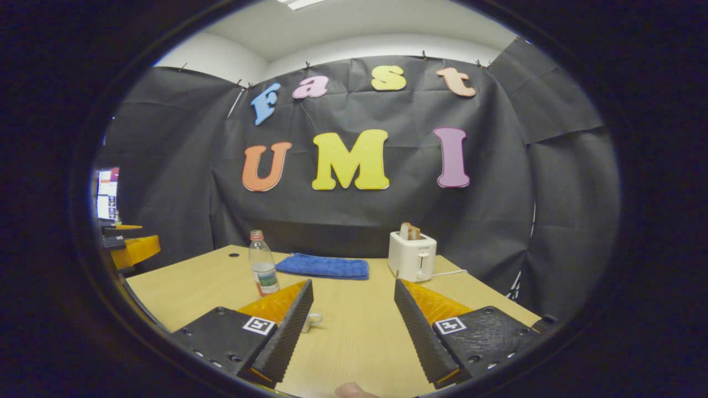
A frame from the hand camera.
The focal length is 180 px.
What is the direct line distance between the spot at (343, 161) and the spot at (414, 309)?
A: 167 centimetres
B: 77 centimetres
B
What is the direct line distance between the spot at (458, 143) and the spot at (248, 271)?
A: 180 centimetres
B: 107 centimetres
B
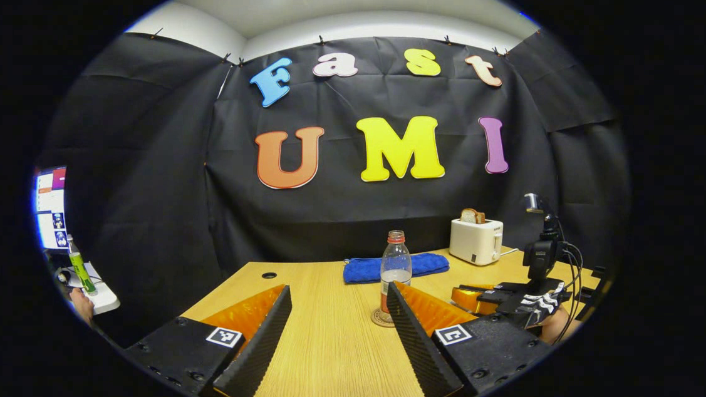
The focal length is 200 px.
What is the direct line distance between the wooden table at pixel (331, 350) and the round coaster at pixel (378, 319)?
A: 7 centimetres
B: 12 centimetres
B
What is the direct line distance between the spot at (354, 79) and the spot at (273, 196)?
A: 70 centimetres
B: 15 centimetres
C: 33 centimetres
A
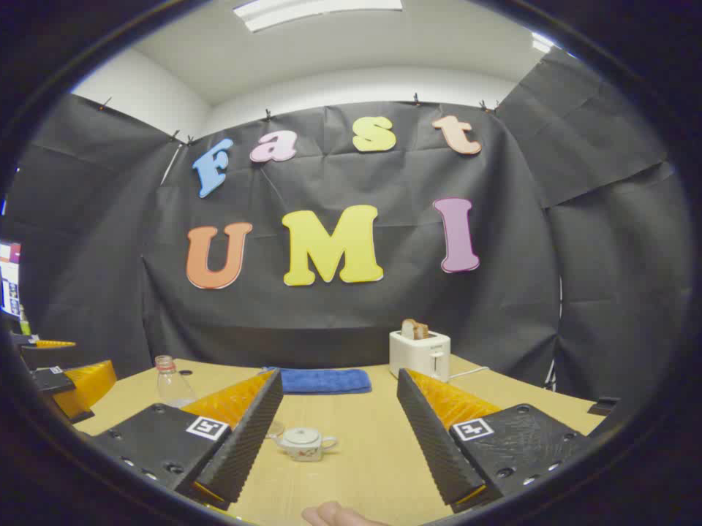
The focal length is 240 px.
What is the direct line distance between the blue towel at pixel (323, 380) and the small white teapot at pixel (305, 443)?
A: 64 centimetres
B: 37 centimetres
C: 21 centimetres
D: 12 centimetres
B
What is the direct line distance between the white toaster at pixel (420, 353) and the spot at (256, 186)?
A: 14 centimetres
B: 96 centimetres
C: 51 centimetres
D: 27 centimetres
B
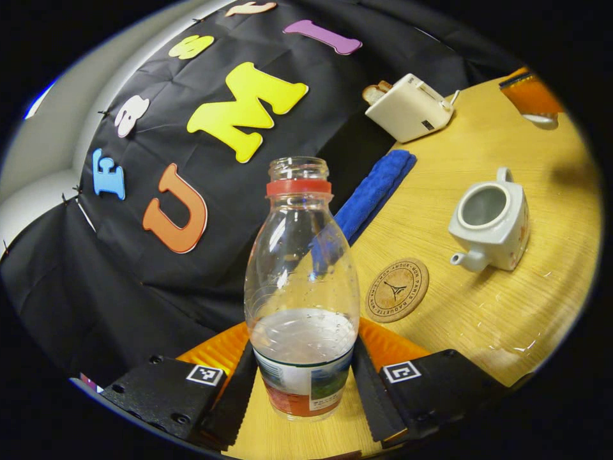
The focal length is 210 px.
What is the direct line distance between the spot at (239, 332) and the round cork coaster at pixel (397, 289)?
A: 17 centimetres
B: 4 centimetres
C: 10 centimetres
D: 6 centimetres
A
What is the direct line distance between the spot at (412, 132) and the spot at (389, 244)?
A: 17 centimetres
B: 150 centimetres
C: 35 centimetres
D: 72 centimetres
C
